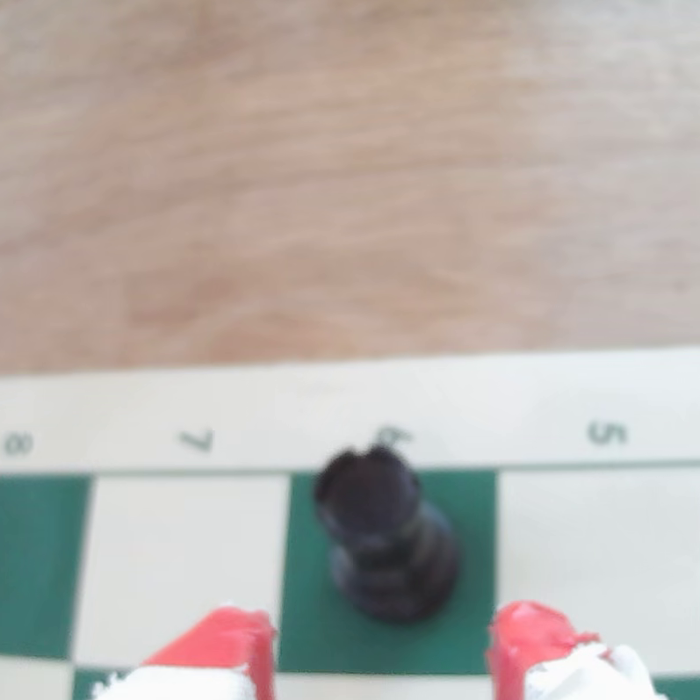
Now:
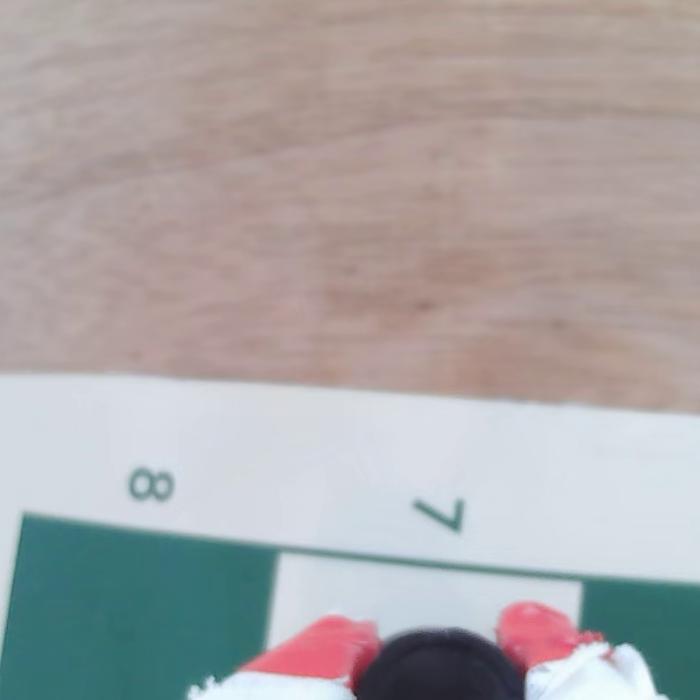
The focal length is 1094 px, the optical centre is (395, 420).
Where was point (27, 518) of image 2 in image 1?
out of view
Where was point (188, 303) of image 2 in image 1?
[43, 331]
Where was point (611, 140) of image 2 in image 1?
[318, 194]
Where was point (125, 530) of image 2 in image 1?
[2, 475]
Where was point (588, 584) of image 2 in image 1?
[293, 477]
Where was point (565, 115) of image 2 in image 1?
[287, 182]
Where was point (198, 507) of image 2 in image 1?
[48, 454]
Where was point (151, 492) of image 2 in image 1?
[19, 449]
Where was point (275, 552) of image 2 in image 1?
[94, 477]
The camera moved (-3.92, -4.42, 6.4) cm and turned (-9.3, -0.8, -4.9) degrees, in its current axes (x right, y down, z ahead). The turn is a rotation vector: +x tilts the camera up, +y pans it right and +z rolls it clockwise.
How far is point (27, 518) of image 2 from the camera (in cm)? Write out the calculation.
Match in image 1: out of view, so can't triangulate
Depth ≈ 14.6 cm
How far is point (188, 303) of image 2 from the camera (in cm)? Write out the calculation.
Match in image 1: (43, 331)
Lens distortion: too large to triangulate
Depth ≈ 15.2 cm
